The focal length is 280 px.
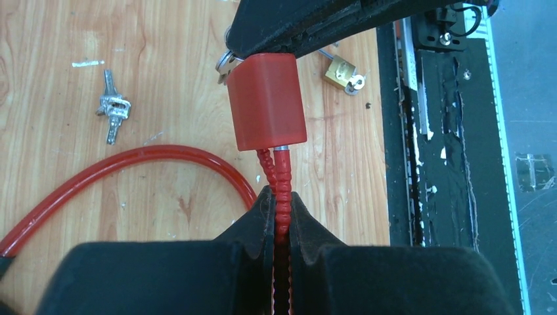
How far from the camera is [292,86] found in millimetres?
91

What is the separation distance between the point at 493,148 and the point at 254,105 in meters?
0.358

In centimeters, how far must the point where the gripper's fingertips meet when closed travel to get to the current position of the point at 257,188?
12.5

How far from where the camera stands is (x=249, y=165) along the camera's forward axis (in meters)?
0.274

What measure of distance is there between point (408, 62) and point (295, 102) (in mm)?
301

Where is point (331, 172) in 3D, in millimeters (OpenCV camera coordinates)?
(49, 13, 290)

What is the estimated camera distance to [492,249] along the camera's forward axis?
0.314 m

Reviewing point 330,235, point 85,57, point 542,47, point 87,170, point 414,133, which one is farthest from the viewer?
point 542,47

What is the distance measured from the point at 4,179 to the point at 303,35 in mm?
275

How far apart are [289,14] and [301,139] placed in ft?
0.125

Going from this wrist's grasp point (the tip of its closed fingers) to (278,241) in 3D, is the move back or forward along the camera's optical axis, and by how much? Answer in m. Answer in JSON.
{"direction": "back", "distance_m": 0.050}

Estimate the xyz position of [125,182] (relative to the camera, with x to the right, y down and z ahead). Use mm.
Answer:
(-139, 20, 247)

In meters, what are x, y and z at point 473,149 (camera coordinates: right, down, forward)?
(0.224, -0.013, 0.331)

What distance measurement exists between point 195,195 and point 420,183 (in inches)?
9.37

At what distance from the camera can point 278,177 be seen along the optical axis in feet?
0.323

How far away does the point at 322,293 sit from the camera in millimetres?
37

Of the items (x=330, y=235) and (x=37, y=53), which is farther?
(x=37, y=53)

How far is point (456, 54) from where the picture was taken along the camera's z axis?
0.347m

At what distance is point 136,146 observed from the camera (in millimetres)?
254

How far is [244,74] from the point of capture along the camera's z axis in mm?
92

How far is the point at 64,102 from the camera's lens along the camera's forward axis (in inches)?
9.71

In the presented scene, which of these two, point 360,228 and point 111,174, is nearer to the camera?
point 111,174

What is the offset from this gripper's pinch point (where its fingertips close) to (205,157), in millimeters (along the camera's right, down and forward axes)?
(-70, -21, 108)

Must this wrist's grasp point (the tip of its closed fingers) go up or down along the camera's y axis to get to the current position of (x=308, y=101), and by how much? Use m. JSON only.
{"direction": "up", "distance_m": 0.080}

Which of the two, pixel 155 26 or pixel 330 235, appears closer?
pixel 330 235

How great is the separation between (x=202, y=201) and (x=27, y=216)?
0.132m

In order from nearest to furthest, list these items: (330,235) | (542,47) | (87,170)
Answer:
1. (330,235)
2. (87,170)
3. (542,47)
